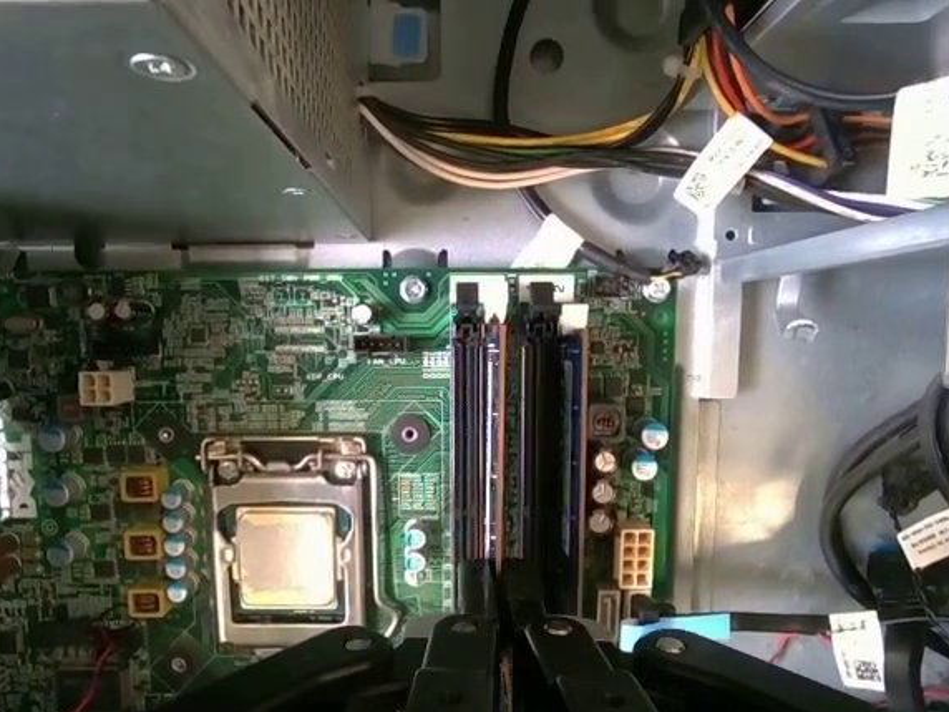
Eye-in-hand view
Input: Which side of the motherboard located at column 183, row 472 would you tap to send it away from the middle of the picture, left or right?
1) right 2) left
Output: 1
Input: If the camera wanted to lean toward the motherboard located at column 183, row 472, which way would it lean, left or right?
1) left 2) right
Output: 1
